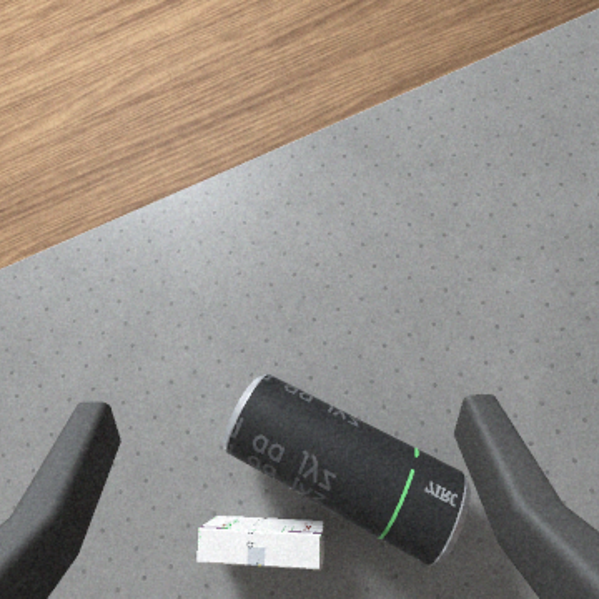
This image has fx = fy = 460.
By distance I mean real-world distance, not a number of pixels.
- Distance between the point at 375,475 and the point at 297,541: 6 centimeters
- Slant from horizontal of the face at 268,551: 0°
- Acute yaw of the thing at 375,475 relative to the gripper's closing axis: 28°
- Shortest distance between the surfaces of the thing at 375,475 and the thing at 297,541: 1 centimeter
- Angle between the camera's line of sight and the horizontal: 73°
